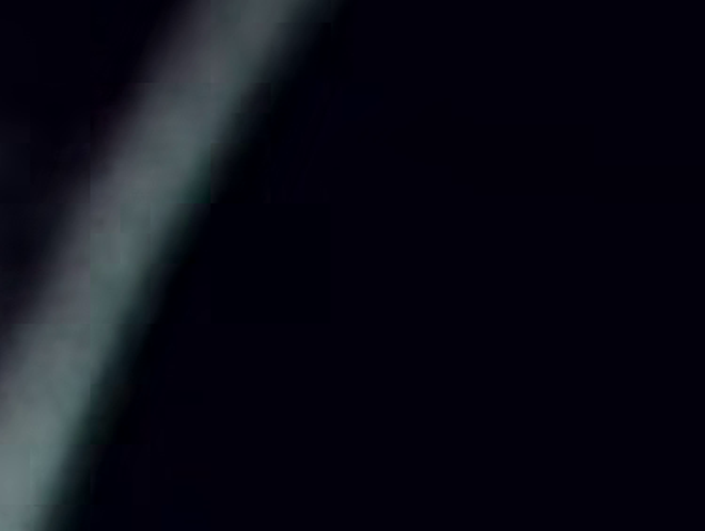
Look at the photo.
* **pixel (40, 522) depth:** 5.8 cm
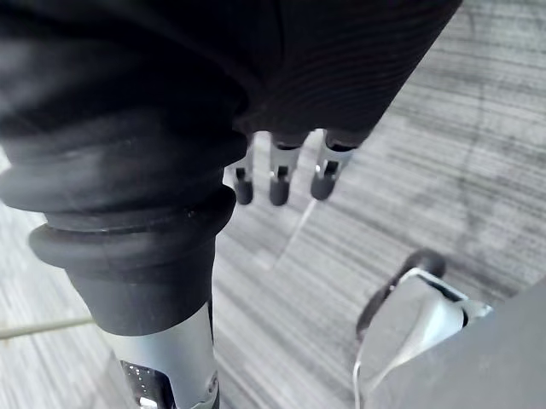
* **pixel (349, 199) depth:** 51.8 cm
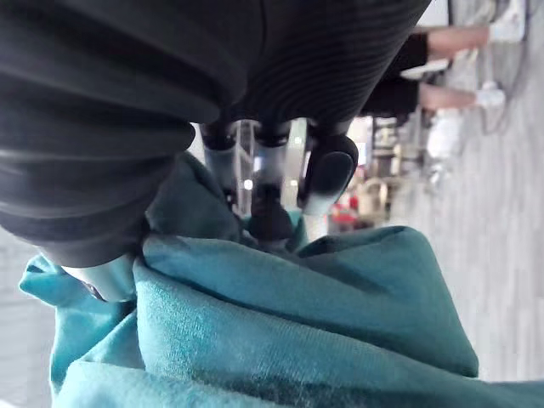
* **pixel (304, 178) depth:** 11.7 cm
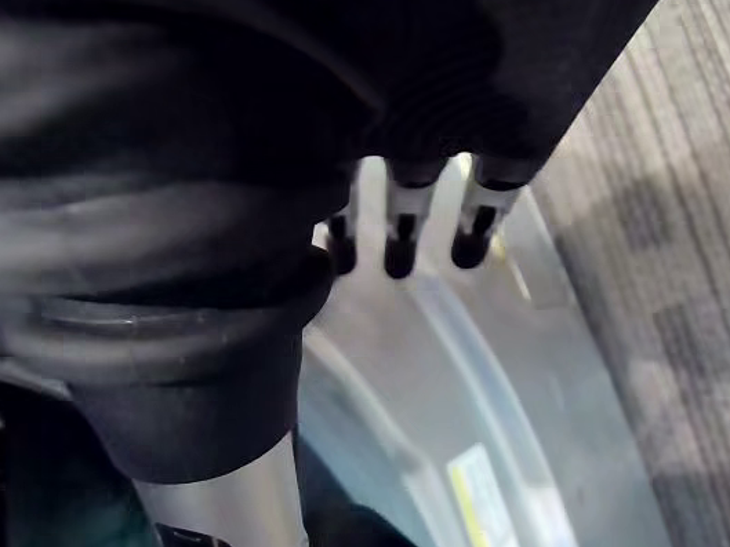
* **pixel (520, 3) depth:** 6.3 cm
